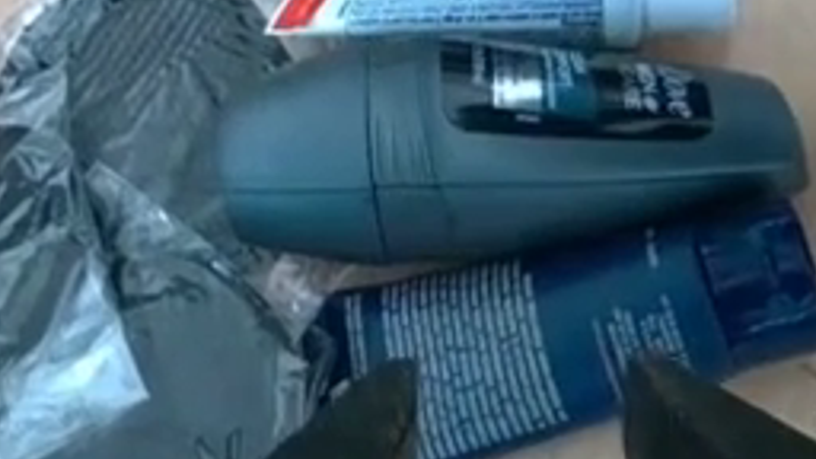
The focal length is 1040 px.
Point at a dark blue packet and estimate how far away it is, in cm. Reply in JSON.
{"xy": [693, 291], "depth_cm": 17.9}
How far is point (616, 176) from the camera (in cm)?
18.7
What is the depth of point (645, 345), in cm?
18.1
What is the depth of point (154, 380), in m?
0.20
